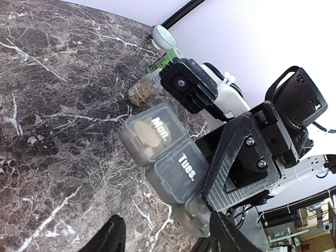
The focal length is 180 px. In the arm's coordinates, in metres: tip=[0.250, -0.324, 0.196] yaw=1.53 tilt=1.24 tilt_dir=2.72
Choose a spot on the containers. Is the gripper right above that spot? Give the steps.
Containers: pixel (168, 157)
Spot straight below the gripper: (67, 225)
Offset right in the image ≈ -0.008 m (measured parallel to the ground, though from here the point appears right of the landing spot)
Offset up in the image ≈ 0.036 m
Image right, in the arm's axes = (cos(yaw), sin(yaw)) = (cos(1.53), sin(1.53)) = (0.041, 0.999)
Image up, in the arm's axes = (-sin(yaw), cos(yaw)) = (-0.999, 0.041)
Move = offset right · image right + offset up · image up = -0.008 · (0.041, 0.999) + 0.036 · (-0.999, 0.041) = (-0.036, -0.007) m
New position = tip + move = (0.250, -0.324) + (-0.036, -0.007) = (0.214, -0.331) m
Distance to move = √((-0.036)² + (-0.007)²) = 0.037 m
Lined up (within 0.02 m)? 0.037 ≥ 0.02, so no
